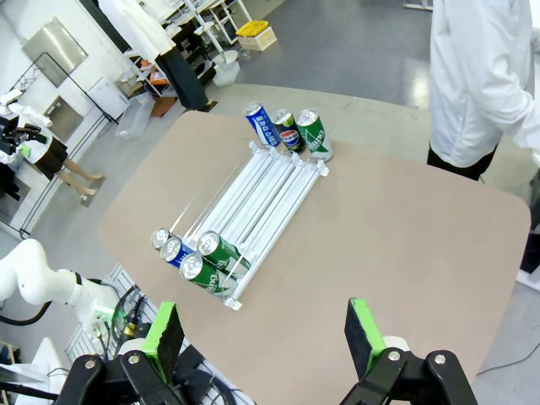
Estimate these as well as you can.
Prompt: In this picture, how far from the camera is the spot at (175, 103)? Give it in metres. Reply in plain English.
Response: The spot at (175, 103) lies at roughly 3.19m from the camera.

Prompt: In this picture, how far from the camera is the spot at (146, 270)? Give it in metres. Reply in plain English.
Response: The spot at (146, 270) lies at roughly 0.79m from the camera.

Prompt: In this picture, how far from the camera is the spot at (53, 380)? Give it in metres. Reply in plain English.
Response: The spot at (53, 380) lies at roughly 0.81m from the camera.

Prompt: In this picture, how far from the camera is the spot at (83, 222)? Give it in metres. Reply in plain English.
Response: The spot at (83, 222) lies at roughly 2.90m from the camera.

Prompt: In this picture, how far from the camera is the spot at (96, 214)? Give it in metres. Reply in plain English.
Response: The spot at (96, 214) lies at roughly 2.82m from the camera.

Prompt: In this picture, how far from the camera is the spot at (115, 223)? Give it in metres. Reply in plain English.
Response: The spot at (115, 223) lies at roughly 0.97m from the camera.

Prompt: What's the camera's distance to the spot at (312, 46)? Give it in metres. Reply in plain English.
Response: The picture puts the spot at (312, 46) at a depth of 2.69m.

